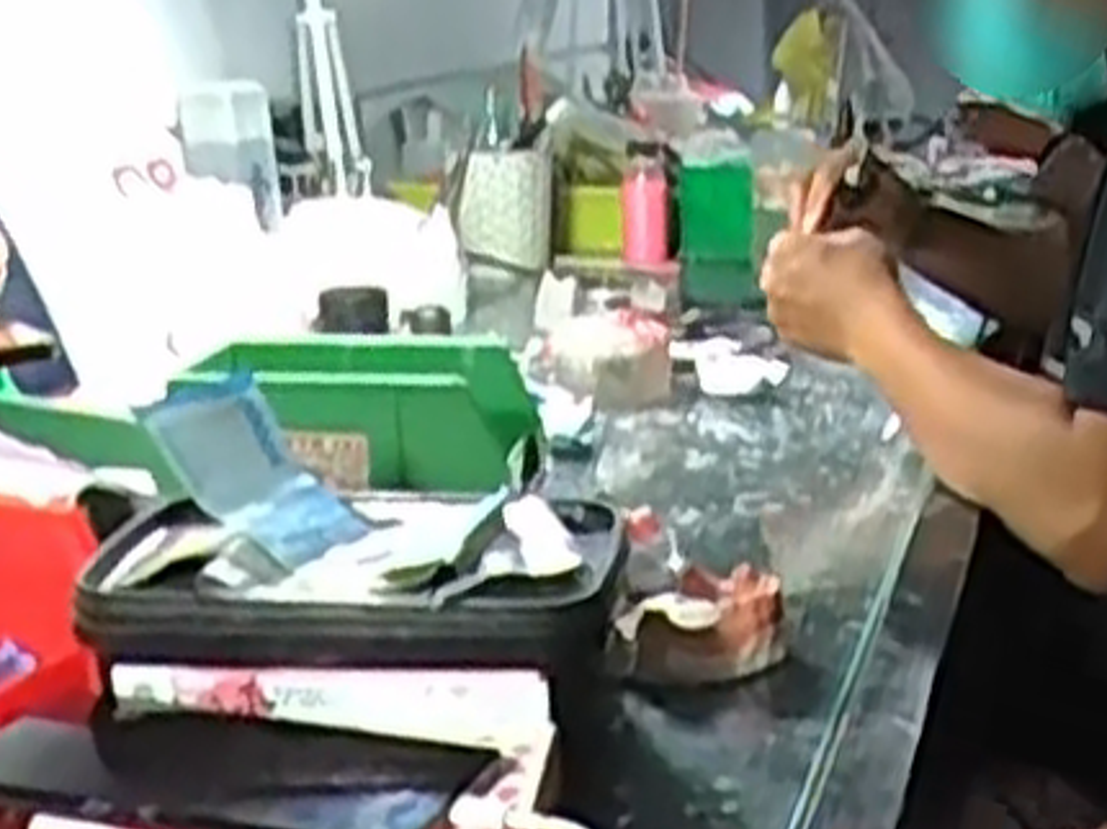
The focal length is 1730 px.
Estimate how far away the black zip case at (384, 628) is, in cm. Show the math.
Opposite edges: (77, 586), (618, 586)
True size ≈ 20.3 cm
Size in pixels = 618 - 77 = 541 px
Distance = focal length * true size / size in pixels = 1730 * 20.3 / 541 = 64.9 cm
